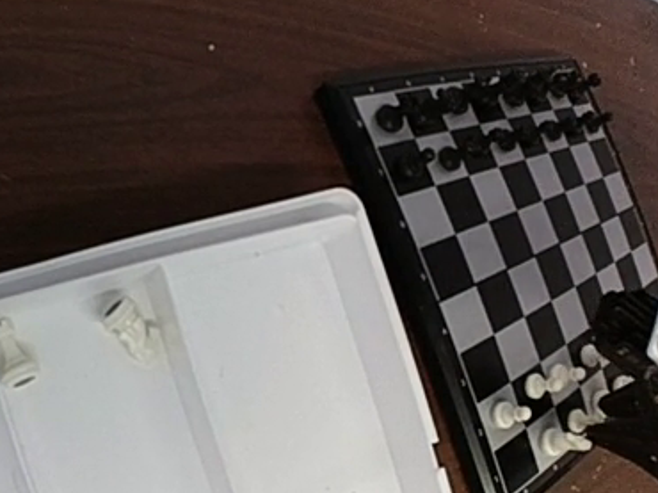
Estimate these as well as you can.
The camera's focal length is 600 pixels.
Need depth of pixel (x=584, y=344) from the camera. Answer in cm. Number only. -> 39.5
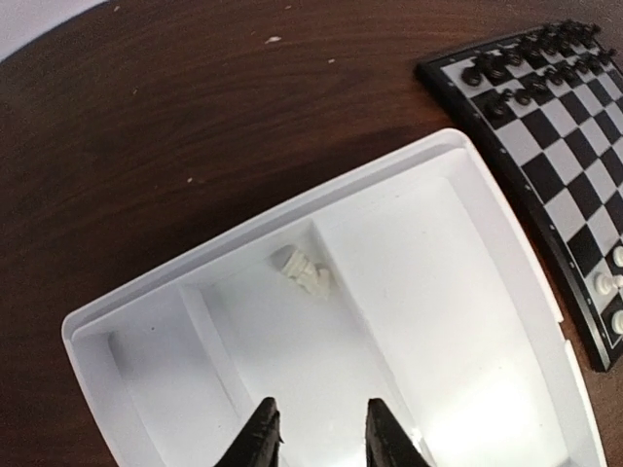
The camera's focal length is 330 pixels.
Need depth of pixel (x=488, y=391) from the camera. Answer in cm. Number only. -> 18.0
